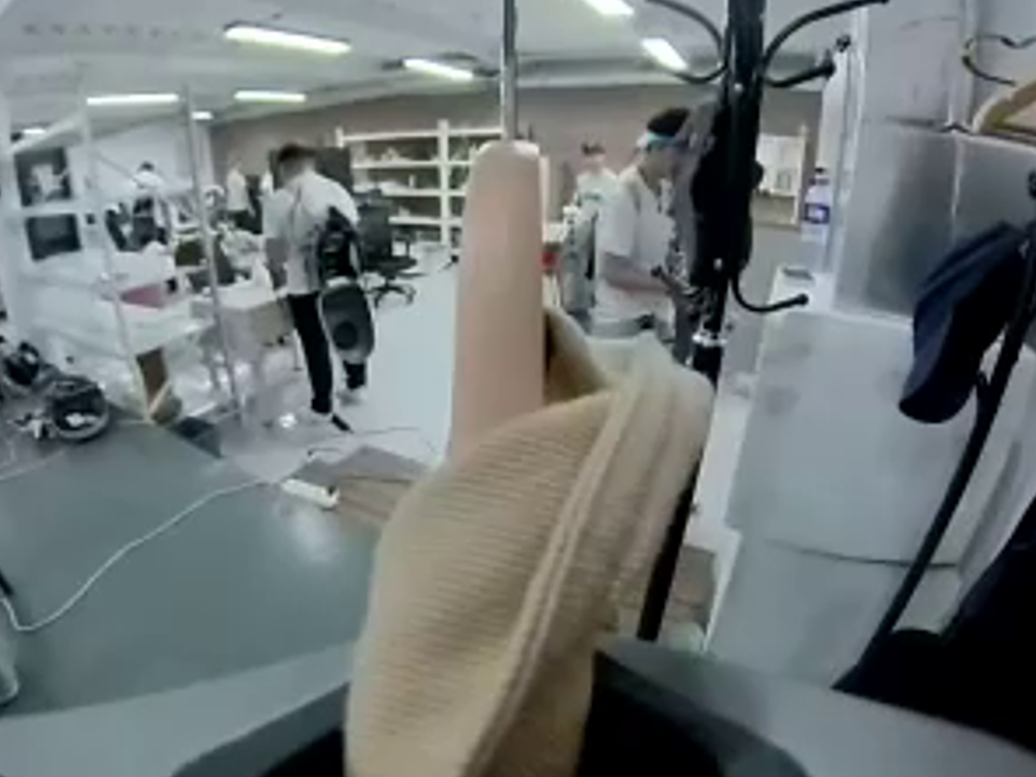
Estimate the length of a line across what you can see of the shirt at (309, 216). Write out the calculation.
True span ~ 52.6 cm
Endpoints: (284, 261), (331, 179)
Span in pixels = sqrt((331 - 284)**2 + (261 - 179)**2) = 95 px
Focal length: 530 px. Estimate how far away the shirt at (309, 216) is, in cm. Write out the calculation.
Distance = focal length * true span / span in pixels = 530 * 52.6 / 95 = 293.5 cm
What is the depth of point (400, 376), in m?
3.810
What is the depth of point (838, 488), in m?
0.926
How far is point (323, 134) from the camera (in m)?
5.715
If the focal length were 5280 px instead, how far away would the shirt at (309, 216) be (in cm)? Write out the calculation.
Distance = focal length * true span / span in pixels = 5280 * 52.6 / 95 = 2923.5 cm
